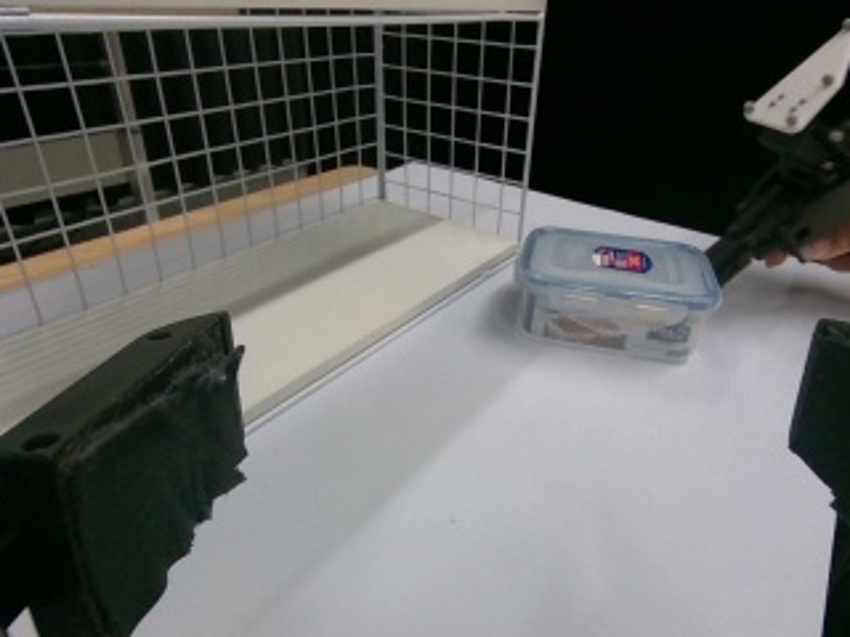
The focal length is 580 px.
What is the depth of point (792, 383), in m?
0.361
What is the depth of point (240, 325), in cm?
35.9
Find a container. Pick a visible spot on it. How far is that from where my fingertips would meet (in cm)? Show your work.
Where the fingertips would meet: pixel (511, 357), depth ≈ 11.4 cm
Container: pixel (620, 293), depth ≈ 35.9 cm
Ahead = object depth - fingertip depth = 35.9 - 11.4 = 24.5 cm
Right of the fingertips ≈ 8.8 cm
Down from the fingertips ≈ -2.4 cm
Distance = √(ahead² + right² + down²) = √(24.5² + 8.8² + (-2.4)²) = 26.1 cm
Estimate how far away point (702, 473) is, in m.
0.290
